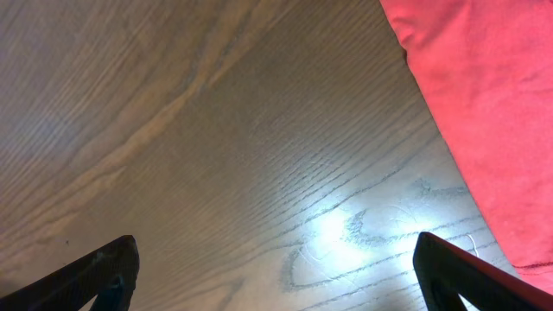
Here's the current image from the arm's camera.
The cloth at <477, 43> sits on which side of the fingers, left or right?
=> right
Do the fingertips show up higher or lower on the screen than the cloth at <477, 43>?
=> lower
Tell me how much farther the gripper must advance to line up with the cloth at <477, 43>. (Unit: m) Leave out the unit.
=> 0.144
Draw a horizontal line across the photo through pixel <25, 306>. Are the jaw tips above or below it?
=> above
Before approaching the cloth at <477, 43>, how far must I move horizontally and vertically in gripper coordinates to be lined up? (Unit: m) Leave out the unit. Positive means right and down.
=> (0.146, -0.061)
